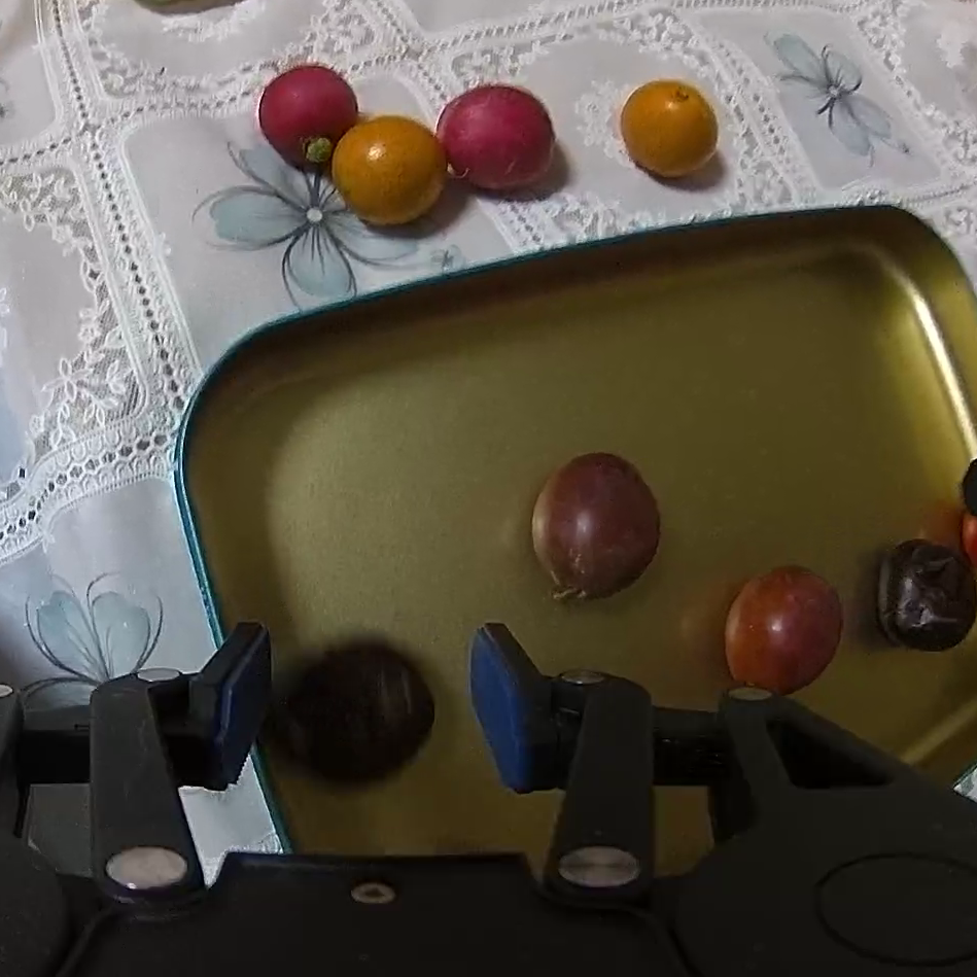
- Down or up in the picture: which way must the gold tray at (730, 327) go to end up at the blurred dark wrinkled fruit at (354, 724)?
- Down
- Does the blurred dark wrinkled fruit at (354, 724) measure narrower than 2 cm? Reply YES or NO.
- NO
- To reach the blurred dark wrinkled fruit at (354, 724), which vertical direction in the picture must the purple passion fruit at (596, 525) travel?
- Down
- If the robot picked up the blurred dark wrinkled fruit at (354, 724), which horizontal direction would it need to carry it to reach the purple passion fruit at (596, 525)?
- Right
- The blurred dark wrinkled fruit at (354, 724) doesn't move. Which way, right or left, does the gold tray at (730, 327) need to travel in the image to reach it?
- Left
